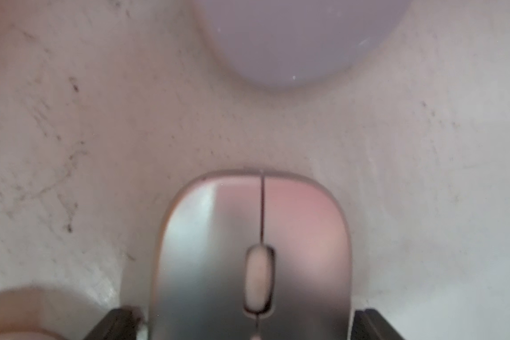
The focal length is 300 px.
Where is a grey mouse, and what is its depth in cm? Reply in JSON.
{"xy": [253, 270], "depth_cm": 8.7}
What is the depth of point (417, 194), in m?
0.100
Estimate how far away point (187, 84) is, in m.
0.084
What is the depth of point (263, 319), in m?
0.088
